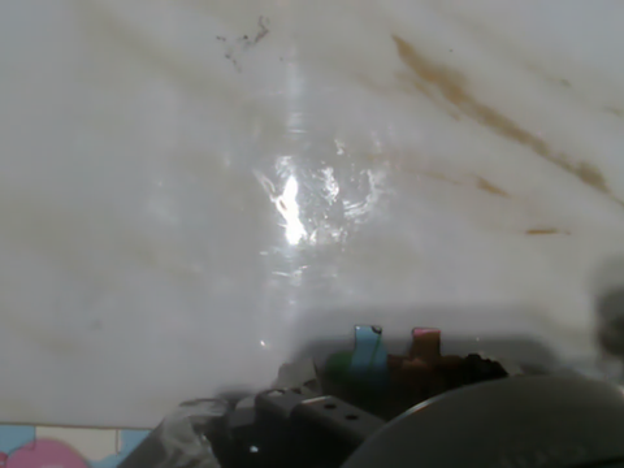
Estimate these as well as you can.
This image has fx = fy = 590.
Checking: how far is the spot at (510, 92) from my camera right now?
about 22.7 centimeters
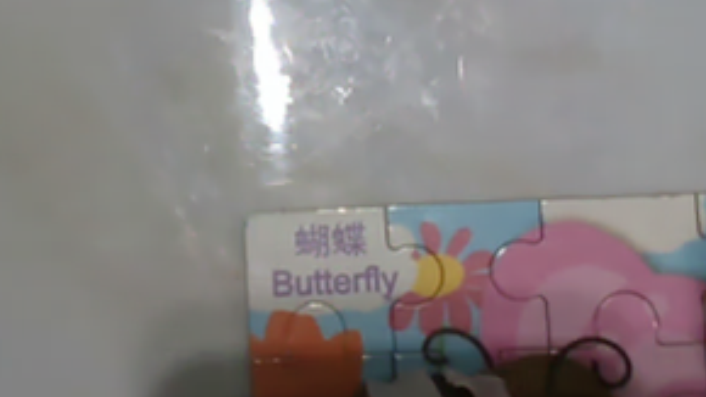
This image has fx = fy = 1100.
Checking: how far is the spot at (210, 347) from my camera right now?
about 22.5 centimeters
